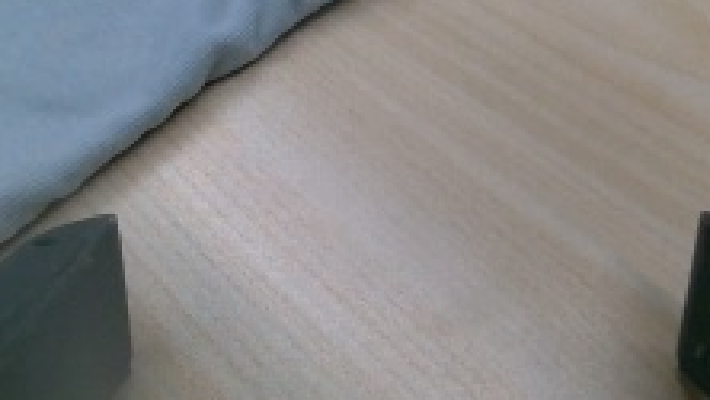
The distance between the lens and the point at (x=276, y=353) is 4.0 inches.
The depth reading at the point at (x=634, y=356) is 4.0 inches.
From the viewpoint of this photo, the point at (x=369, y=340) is 4.1 inches away.
